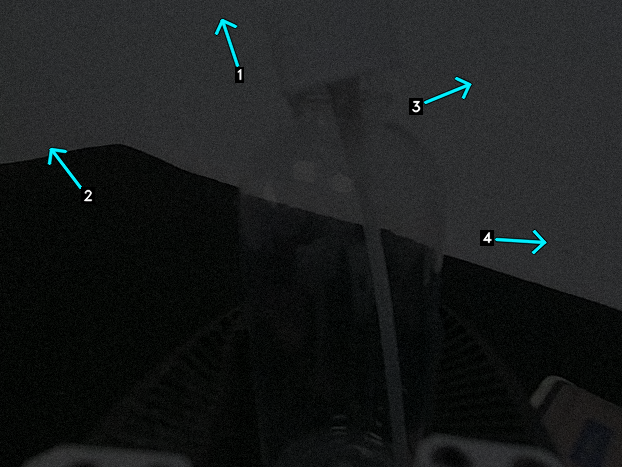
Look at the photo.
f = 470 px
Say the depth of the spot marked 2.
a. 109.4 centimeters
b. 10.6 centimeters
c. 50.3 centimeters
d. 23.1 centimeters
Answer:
c
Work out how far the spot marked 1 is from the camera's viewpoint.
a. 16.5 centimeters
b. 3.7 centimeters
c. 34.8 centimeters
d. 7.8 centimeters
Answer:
c
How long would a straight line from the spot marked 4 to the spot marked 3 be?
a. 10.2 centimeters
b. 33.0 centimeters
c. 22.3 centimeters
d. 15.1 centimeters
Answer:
a
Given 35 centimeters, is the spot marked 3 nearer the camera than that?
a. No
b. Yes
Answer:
b
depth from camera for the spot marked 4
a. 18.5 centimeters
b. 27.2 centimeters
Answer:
b
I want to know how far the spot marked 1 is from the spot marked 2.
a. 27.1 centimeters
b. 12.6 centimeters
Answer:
a
